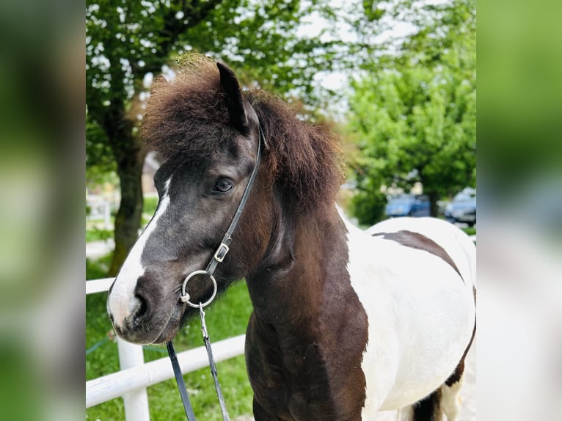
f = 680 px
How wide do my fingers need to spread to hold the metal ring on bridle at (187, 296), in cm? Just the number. 7.1
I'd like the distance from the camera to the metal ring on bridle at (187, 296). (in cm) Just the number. 131.3
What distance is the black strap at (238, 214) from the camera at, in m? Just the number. 1.360
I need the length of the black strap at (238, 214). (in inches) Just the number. 12.3
